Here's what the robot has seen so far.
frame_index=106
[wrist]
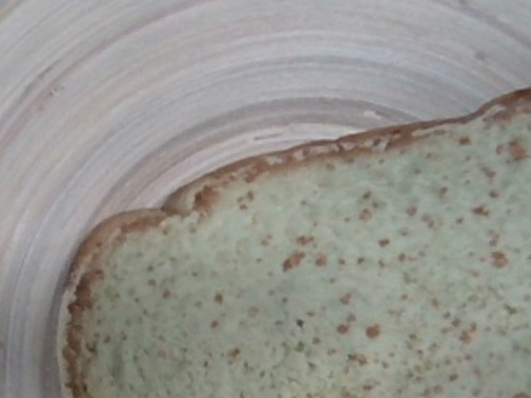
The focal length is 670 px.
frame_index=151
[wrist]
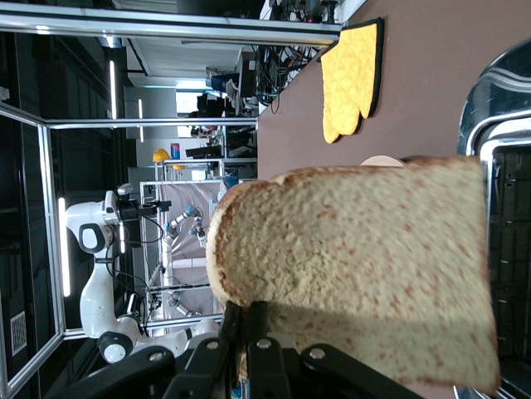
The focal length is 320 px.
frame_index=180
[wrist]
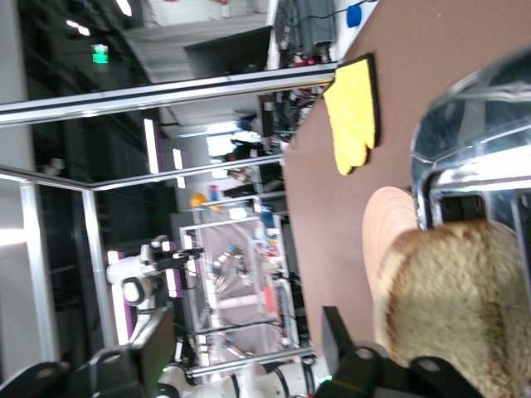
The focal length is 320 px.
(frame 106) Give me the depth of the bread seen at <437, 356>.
14.4 cm

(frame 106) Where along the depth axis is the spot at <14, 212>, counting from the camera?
14.8 cm

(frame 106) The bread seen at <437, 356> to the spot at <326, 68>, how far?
6.8 cm

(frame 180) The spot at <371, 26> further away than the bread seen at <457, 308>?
yep

